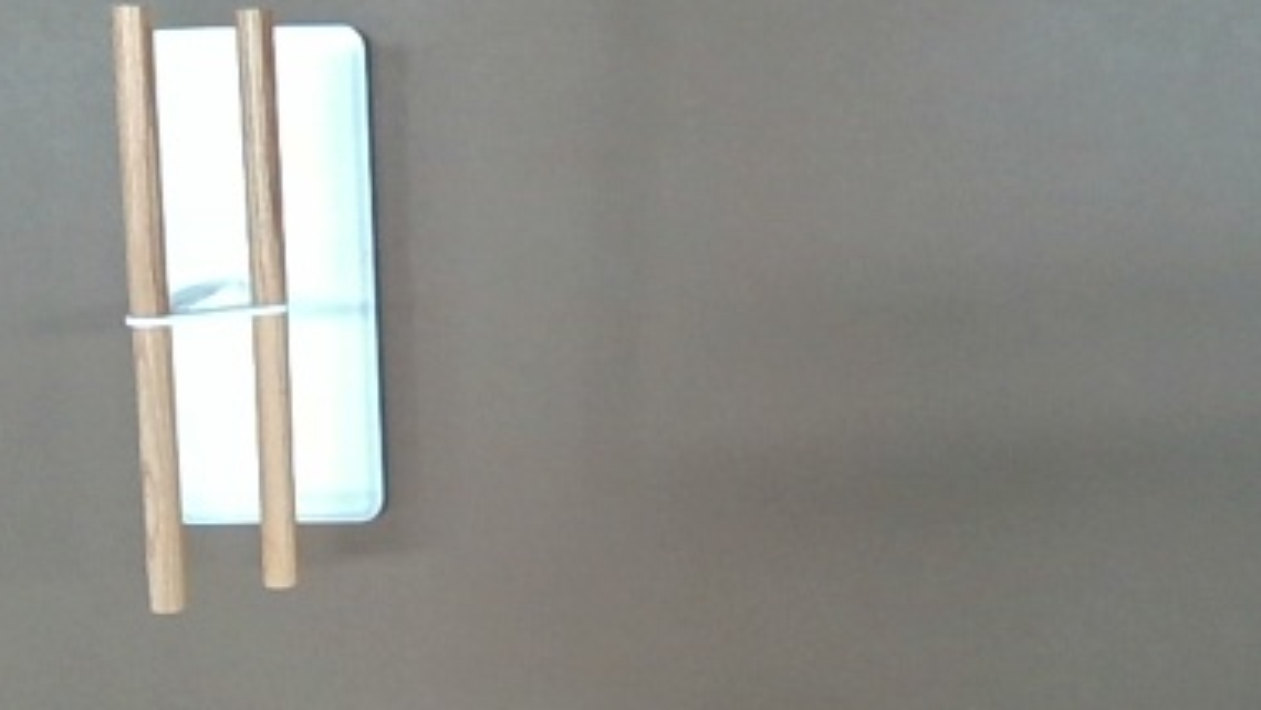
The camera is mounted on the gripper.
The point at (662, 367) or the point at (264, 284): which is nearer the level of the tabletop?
point at (662, 367)
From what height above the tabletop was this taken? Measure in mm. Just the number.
629
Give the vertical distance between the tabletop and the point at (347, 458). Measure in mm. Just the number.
16
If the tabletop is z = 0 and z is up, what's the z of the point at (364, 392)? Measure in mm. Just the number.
16
